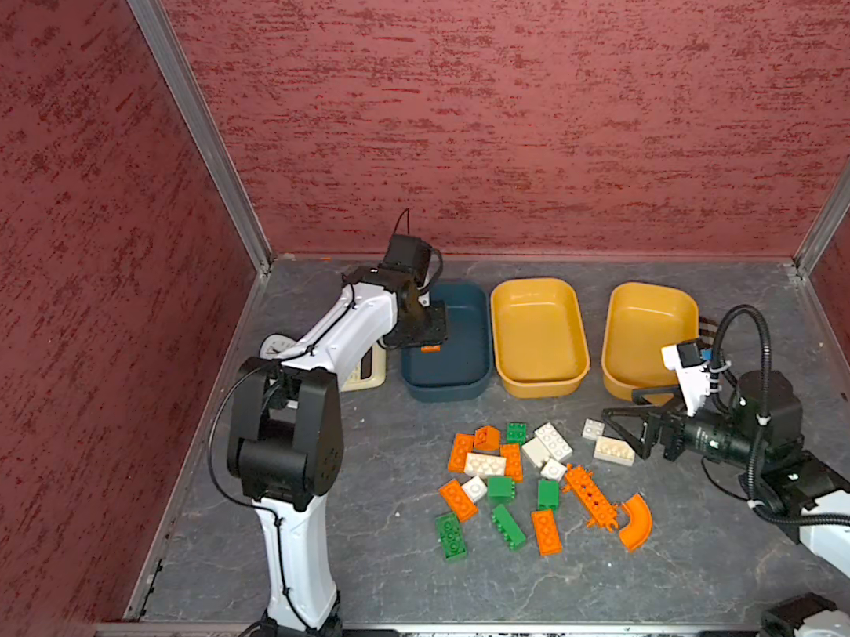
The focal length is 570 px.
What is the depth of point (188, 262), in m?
1.00
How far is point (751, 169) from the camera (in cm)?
111.6
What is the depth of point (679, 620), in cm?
79.2
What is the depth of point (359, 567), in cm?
83.4
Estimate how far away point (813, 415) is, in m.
1.01
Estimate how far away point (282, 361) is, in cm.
55.6
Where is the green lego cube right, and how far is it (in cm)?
(547, 493), 87.9 cm
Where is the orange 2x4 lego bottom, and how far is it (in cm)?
(547, 540), 85.2 cm
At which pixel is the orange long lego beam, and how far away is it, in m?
(580, 483), 0.904 m
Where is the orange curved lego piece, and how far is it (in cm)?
(637, 532), 86.1 cm
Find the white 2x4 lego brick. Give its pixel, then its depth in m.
(547, 442), 0.948 m
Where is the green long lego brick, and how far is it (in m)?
(509, 527), 0.846 m
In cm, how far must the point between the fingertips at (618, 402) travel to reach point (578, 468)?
18.8
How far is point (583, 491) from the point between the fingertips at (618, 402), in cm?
19.4
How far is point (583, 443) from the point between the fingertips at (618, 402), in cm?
19.9
